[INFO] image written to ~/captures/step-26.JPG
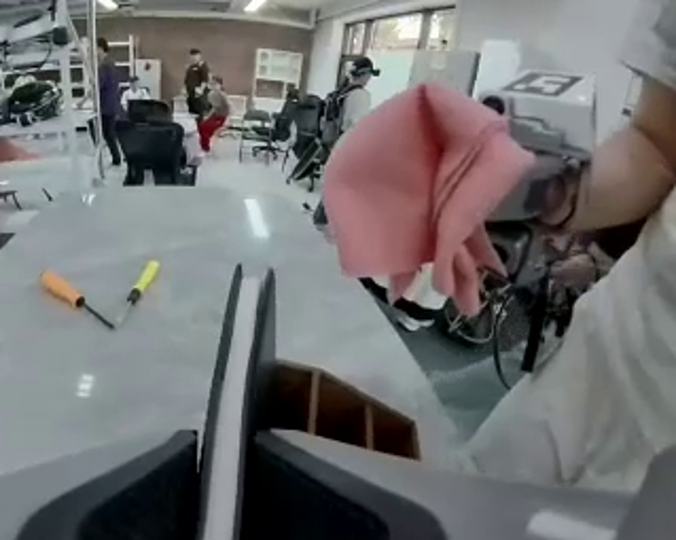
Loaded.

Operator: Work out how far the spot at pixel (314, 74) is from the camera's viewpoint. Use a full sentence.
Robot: Measured from the camera, the spot at pixel (314, 74) is 18.7 feet away.
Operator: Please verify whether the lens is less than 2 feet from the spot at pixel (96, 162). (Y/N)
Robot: N
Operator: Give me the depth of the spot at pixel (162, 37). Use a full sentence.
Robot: In this image, the depth of the spot at pixel (162, 37) is roughly 14.3 feet.
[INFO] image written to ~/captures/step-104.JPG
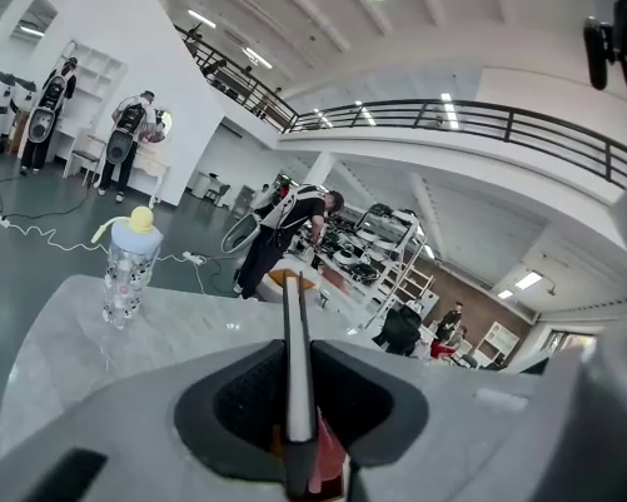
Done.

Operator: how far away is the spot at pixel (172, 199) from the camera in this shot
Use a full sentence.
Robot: The depth of the spot at pixel (172, 199) is 9.6 feet.
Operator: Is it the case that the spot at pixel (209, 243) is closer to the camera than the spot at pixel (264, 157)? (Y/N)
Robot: Y
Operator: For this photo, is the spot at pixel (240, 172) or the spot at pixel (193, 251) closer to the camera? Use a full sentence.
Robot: Measured from the camera, the closer of the spot at pixel (240, 172) and the spot at pixel (193, 251) is the spot at pixel (193, 251).
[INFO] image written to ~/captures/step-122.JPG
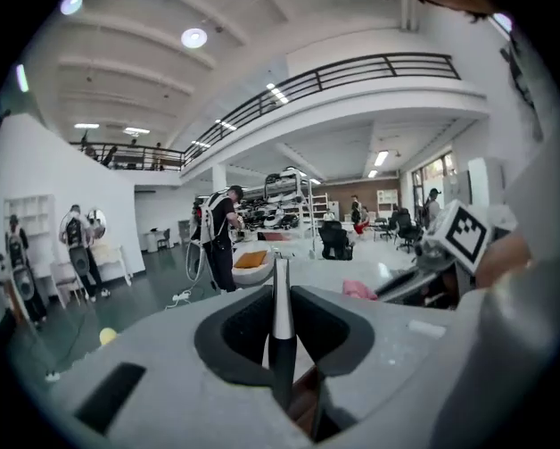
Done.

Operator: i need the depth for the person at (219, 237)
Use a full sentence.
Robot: The estimated depth of the person at (219, 237) from the camera is 4.8 feet.
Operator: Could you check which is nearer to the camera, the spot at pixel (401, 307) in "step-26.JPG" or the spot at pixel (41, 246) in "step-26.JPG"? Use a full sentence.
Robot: Between the spot at pixel (401, 307) in "step-26.JPG" and the spot at pixel (41, 246) in "step-26.JPG", the one closer to the camera is the spot at pixel (41, 246) in "step-26.JPG".
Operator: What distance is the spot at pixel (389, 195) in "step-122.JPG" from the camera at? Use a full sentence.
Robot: The range from the camera to the spot at pixel (389, 195) in "step-122.JPG" is 14.7 feet.
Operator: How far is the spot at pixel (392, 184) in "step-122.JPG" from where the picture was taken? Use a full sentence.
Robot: The camera sees the spot at pixel (392, 184) in "step-122.JPG" at a depth of 14.3 feet.
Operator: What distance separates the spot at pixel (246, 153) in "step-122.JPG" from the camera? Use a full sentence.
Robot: Relative to the camera, the spot at pixel (246, 153) in "step-122.JPG" sits at a depth of 8.6 feet.
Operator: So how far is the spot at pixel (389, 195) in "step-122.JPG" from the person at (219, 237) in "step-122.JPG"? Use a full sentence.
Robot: A straight line from the spot at pixel (389, 195) in "step-122.JPG" to the person at (219, 237) in "step-122.JPG" would be 20.0 feet long.
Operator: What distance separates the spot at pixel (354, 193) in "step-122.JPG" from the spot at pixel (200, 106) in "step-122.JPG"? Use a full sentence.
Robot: Between the spot at pixel (354, 193) in "step-122.JPG" and the spot at pixel (200, 106) in "step-122.JPG", the distance is 22.6 feet.
